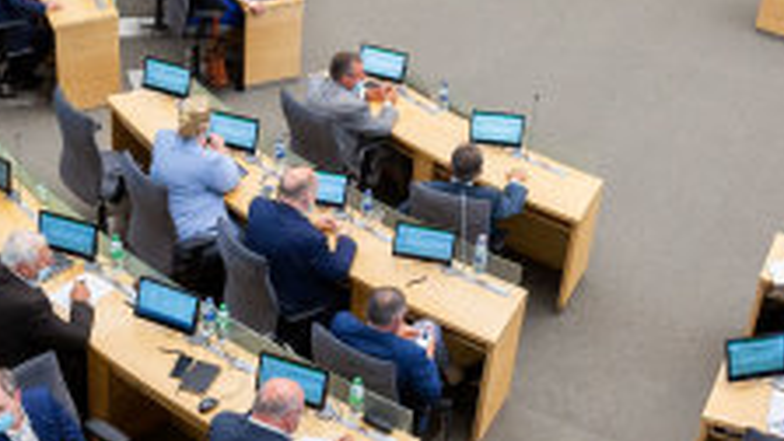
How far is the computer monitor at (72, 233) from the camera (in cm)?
693.4
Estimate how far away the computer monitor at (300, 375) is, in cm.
590.6
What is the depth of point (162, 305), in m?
6.477
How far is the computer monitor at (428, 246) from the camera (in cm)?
703.5
